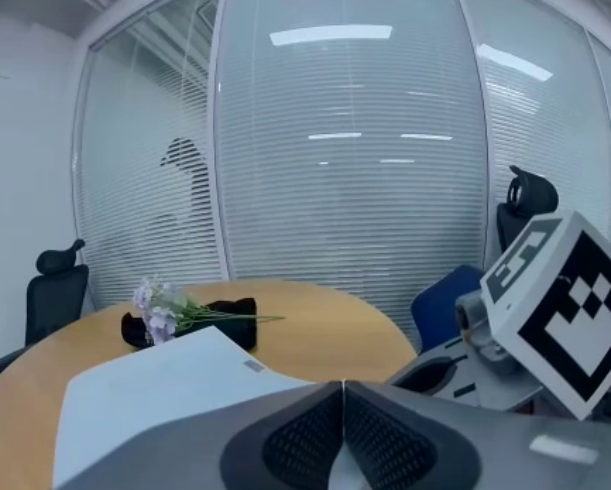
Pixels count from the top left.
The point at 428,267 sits 750 millimetres from the camera.
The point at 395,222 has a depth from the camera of 756 millimetres.
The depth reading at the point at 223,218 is 864 millimetres.
